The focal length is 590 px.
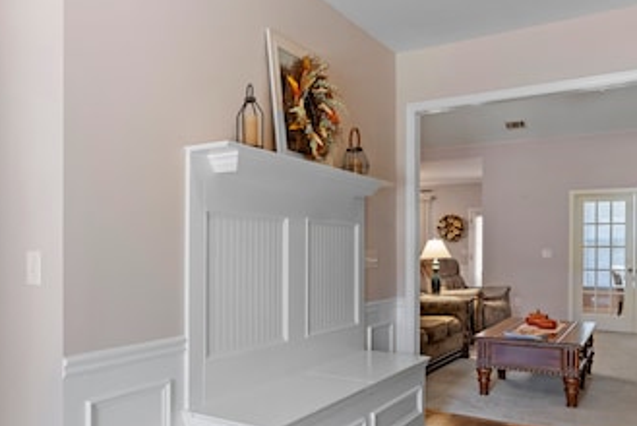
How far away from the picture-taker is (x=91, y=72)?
208 centimetres

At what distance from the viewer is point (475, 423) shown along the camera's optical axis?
4065 millimetres

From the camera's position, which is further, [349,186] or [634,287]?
[634,287]

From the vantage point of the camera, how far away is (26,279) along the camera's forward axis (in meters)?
2.02

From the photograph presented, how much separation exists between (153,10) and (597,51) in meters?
2.96

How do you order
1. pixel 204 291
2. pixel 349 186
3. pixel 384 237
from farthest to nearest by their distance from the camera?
1. pixel 384 237
2. pixel 349 186
3. pixel 204 291

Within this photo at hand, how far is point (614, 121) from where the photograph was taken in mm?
7759

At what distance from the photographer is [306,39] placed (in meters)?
3.54

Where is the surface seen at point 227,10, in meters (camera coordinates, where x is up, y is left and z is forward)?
(0.97, 0.45, 2.86)

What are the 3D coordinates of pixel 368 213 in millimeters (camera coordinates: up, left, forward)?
(-14, -347, 4292)

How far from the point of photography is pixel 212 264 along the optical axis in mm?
2617

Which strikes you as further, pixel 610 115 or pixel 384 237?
pixel 610 115

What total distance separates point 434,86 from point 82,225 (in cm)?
325

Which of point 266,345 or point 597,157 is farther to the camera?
point 597,157

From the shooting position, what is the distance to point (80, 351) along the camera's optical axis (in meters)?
1.98

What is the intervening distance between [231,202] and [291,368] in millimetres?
1019

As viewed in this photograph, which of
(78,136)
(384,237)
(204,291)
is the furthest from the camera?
(384,237)

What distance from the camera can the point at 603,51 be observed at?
401cm

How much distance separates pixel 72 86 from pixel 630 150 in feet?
26.5

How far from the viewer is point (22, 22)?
210 centimetres

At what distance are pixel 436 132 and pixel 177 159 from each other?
625cm

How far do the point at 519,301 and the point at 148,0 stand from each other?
7.81 metres

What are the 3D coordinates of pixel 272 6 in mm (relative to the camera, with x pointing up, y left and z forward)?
(1106, 262, 3219)
